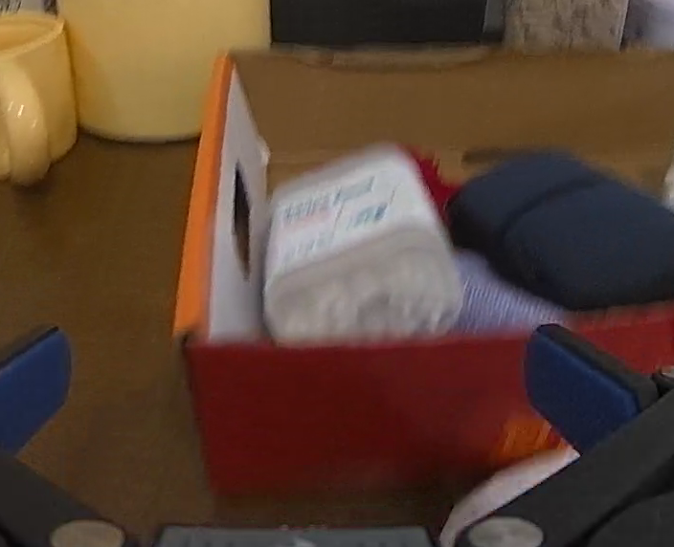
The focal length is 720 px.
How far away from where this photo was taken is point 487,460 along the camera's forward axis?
0.709 feet

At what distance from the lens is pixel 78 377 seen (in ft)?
0.862

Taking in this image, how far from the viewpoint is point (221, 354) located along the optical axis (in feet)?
0.579

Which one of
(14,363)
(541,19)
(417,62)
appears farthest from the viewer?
(541,19)

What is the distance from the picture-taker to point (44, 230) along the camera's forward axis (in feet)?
1.130

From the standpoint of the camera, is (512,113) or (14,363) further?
(512,113)

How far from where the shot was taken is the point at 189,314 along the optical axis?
0.183 m

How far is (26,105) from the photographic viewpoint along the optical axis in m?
0.333

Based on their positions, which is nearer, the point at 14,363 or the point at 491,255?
the point at 14,363

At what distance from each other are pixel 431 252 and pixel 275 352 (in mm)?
80

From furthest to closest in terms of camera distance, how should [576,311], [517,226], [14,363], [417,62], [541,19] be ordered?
[541,19] > [417,62] > [517,226] > [576,311] > [14,363]

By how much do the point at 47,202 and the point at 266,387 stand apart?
240 mm

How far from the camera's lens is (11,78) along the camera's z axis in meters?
0.335

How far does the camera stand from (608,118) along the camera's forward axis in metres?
0.399

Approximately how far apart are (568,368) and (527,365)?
0.057ft

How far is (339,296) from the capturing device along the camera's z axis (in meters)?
0.235

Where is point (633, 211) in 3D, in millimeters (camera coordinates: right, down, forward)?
(111, -20, 252)

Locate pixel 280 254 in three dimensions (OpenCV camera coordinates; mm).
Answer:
(-19, -6, 246)

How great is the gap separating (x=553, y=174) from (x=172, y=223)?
0.185 metres

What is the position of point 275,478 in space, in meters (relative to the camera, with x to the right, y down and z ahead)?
(-0.018, 0.063, 0.212)

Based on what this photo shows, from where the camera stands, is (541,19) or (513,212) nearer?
(513,212)

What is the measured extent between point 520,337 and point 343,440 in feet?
0.191

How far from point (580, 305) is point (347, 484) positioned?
0.096 m
